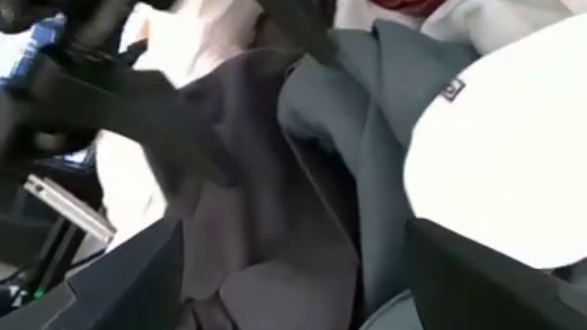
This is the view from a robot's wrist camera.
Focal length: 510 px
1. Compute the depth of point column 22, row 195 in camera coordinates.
Depth: 271.6 centimeters.
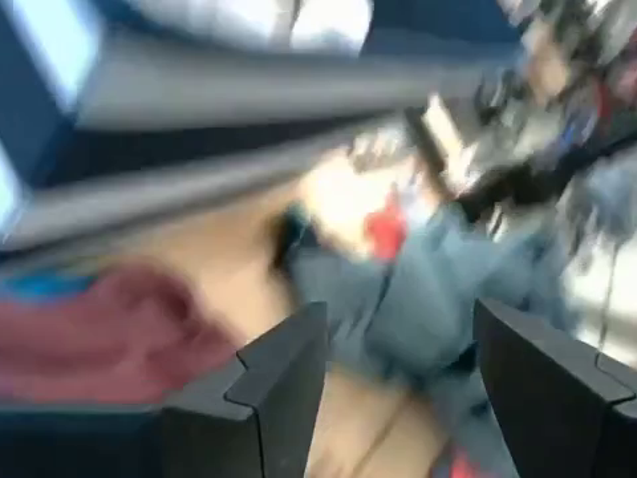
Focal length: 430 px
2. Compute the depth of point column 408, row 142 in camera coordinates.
Depth: 67.7 centimeters.
